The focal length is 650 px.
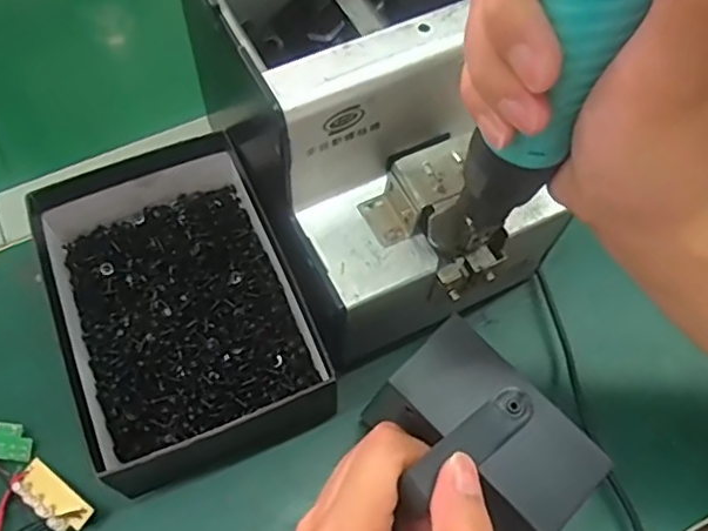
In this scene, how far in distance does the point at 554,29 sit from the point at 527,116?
0.082ft

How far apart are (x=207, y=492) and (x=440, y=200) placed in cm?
18.1

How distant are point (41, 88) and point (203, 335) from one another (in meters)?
0.623

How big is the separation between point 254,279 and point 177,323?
0.047 metres

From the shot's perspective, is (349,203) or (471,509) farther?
(349,203)

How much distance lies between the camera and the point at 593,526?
32.3cm

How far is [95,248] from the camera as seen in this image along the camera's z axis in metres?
0.365

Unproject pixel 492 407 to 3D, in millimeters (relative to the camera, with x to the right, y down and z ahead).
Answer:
(51, 53, 246)

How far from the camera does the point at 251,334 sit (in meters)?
0.337

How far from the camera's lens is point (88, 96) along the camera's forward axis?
841 millimetres

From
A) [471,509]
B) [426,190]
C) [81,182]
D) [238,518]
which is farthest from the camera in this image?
[81,182]

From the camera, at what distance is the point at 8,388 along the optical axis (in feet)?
1.094

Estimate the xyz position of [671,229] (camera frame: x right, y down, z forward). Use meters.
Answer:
(0.097, -0.011, 0.207)

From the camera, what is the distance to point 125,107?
33.97 inches

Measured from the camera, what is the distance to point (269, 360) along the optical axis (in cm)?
33.2

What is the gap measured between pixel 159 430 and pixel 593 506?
214mm

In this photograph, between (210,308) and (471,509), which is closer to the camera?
(471,509)

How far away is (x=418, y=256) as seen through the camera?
29.1 cm

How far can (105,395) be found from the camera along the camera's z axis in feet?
1.041

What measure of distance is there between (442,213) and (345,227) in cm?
4.4

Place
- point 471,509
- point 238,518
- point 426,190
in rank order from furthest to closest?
point 238,518
point 426,190
point 471,509

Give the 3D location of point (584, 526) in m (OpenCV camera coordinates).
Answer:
(0.111, 0.127, 0.323)

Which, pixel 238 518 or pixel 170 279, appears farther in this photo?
pixel 170 279
